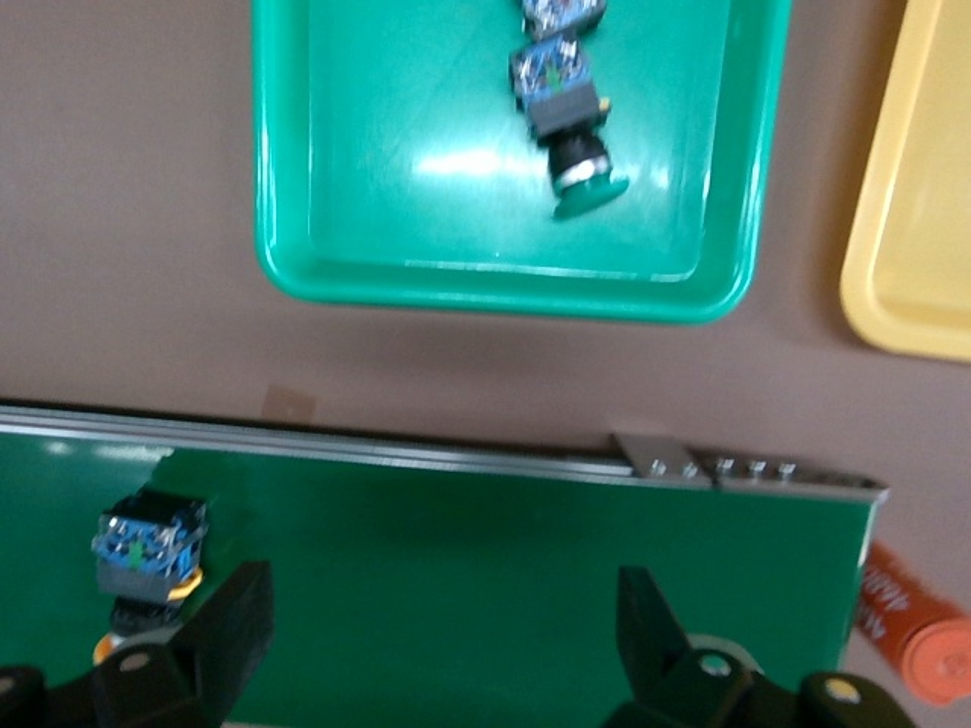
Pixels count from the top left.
Question: From the tips of the fingers, how far is it to the yellow-capped button at pixel 149,554?
[A] 53 mm
[B] 171 mm
[C] 95 mm
Answer: B

Question: What depth would a depth sensor at the camera report for the yellow tray at pixel 911,199?
[A] 300 mm
[B] 158 mm
[C] 568 mm
Answer: A

Question: Do you need to move left to be aligned with the yellow tray at pixel 911,199?
[A] Yes
[B] No
Answer: B

Question: To center the gripper's aim on the yellow tray at pixel 911,199, which vertical direction in the camera picture?
[A] up
[B] down
Answer: A

